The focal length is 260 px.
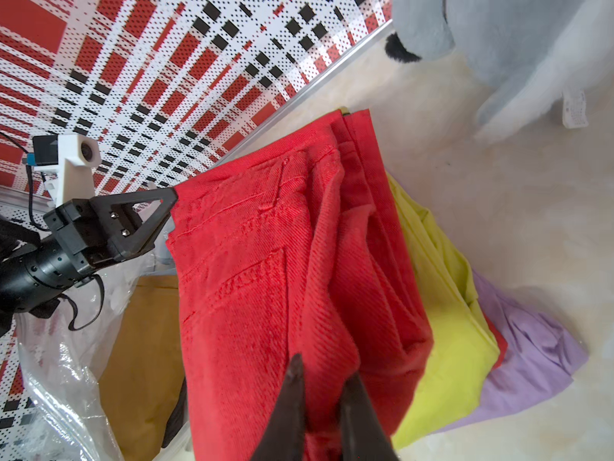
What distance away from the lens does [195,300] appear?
0.560 feet

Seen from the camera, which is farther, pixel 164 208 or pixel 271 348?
pixel 164 208

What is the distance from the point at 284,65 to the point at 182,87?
0.684 feet

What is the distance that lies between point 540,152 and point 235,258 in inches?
10.56

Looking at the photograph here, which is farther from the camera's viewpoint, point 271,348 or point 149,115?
point 149,115

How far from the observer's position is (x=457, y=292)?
15.9 centimetres

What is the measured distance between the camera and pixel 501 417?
0.623ft

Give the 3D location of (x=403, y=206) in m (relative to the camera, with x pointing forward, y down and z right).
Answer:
(0.199, -0.018, 0.076)

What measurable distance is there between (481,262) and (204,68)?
534mm

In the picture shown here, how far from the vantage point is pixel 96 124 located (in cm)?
57.3

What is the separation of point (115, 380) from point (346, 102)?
0.602 metres

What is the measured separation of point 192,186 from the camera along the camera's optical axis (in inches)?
11.26

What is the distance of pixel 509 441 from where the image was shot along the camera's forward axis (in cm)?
18.5

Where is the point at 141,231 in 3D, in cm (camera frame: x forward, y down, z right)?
(30.7, 0.0, -19.1)

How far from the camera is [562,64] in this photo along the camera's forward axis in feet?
0.521

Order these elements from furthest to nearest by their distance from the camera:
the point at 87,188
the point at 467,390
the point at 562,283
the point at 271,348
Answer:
the point at 87,188, the point at 562,283, the point at 467,390, the point at 271,348

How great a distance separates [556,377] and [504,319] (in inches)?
1.58

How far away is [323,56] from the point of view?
1.566 ft

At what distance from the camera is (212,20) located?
419 mm

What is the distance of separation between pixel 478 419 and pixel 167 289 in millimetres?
504

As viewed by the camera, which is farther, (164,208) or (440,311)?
(164,208)

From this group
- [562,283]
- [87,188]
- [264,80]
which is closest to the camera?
[562,283]

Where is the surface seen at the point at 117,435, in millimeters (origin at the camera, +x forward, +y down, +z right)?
(417, 296, -293)
